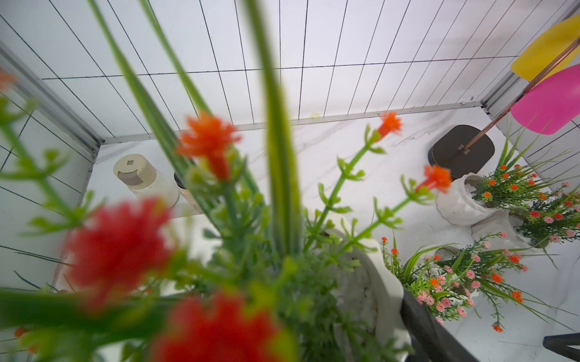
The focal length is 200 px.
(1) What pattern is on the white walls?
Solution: A grid of thin dark lines
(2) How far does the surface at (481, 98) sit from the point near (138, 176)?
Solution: ~39.0 inches.
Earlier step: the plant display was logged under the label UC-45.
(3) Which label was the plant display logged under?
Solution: The plant display was logged under the label UC-45.
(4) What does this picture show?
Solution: It shows a close view over red and orange flowers onto a white surface with more potted flowers and a few other items, with white lined walls behind.
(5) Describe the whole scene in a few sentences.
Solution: Blurry red and orange flowers with green leaves fill the foreground, seen from close up. Behind them is a white surface holding more potted flowers, a beige-topped cylindrical item and a dark rounded base with a thin stem. White walls with dark lines enclose the back, and yellow and pink shapes show at the right.
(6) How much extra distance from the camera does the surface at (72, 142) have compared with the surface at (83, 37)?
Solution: ~3.7 inches.
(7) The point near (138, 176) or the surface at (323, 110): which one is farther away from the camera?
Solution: The surface at (323, 110).
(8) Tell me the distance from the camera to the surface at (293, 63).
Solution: ~18.0 inches.
